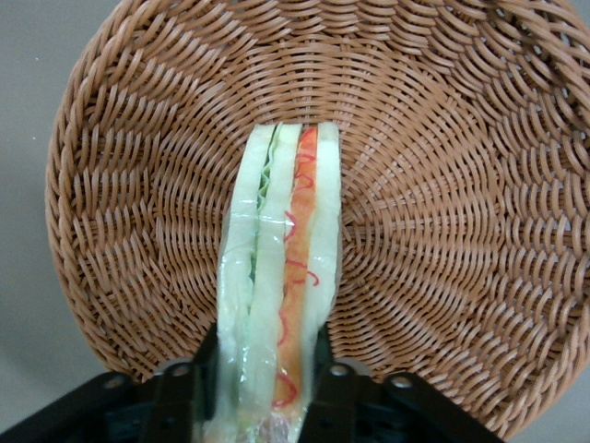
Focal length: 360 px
Q: At which pixel can you see a sandwich, and how far away, in meters? Don't guess: give absent if it isn't shown.
A: (x=277, y=267), 0.15 metres
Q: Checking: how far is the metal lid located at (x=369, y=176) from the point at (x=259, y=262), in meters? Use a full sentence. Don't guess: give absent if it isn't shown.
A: absent
Q: Measure the straight-line distance from the basket located at (x=460, y=185) to the point at (x=457, y=321). Use meters. Use a full sentence. Don't guess: give absent if it isn't shown.
A: Taking depth into account, the basket located at (x=460, y=185) and the point at (x=457, y=321) are 0.09 metres apart.
Q: From where this photo was taken, how far away is the point at (x=371, y=418), in meters? Use a full sentence.
A: The range from the camera to the point at (x=371, y=418) is 0.10 metres.
